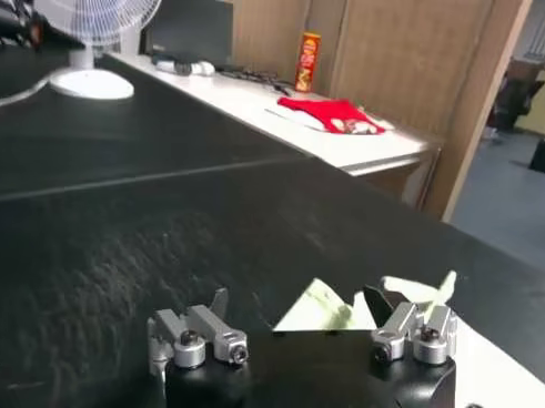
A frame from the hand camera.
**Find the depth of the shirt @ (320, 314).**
Approximately 30.6 centimetres.

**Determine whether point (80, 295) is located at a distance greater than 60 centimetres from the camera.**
No.

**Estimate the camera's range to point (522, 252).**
Approximately 230.2 centimetres.

